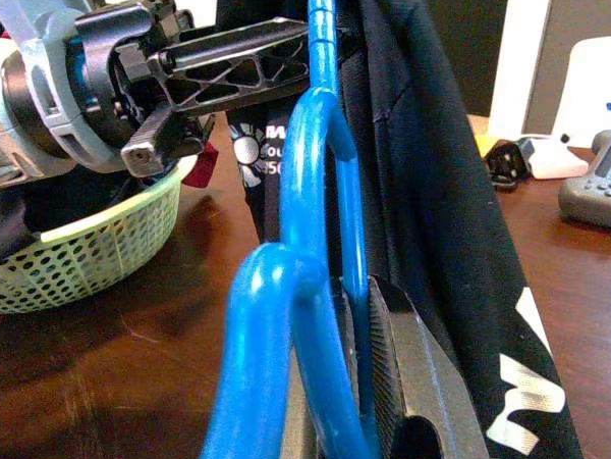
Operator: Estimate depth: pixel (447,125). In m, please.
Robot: 0.134 metres
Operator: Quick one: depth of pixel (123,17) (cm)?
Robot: 15.8 centimetres
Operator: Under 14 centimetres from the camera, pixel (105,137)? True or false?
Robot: false
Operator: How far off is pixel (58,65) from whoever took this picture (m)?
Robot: 0.159 metres
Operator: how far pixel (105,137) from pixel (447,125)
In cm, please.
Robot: 13.8 centimetres
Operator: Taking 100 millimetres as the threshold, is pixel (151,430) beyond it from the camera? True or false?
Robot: true
